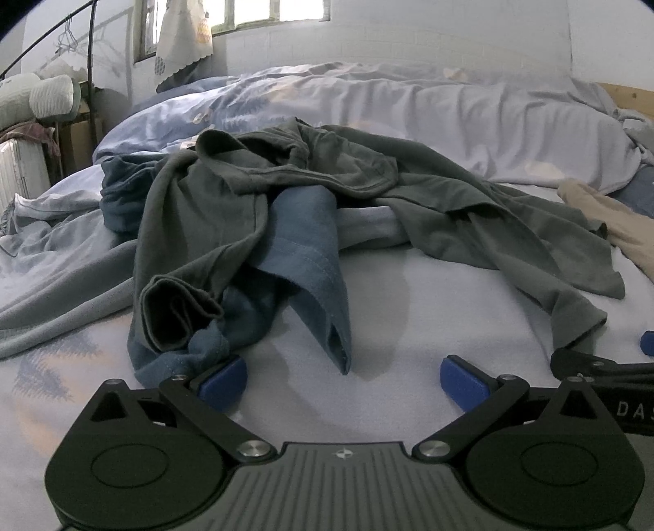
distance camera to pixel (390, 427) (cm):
12
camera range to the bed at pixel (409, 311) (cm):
18
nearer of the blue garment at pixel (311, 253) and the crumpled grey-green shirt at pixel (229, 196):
blue garment
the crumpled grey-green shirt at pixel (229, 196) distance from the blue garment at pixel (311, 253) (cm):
8
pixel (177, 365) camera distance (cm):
12
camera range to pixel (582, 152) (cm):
53
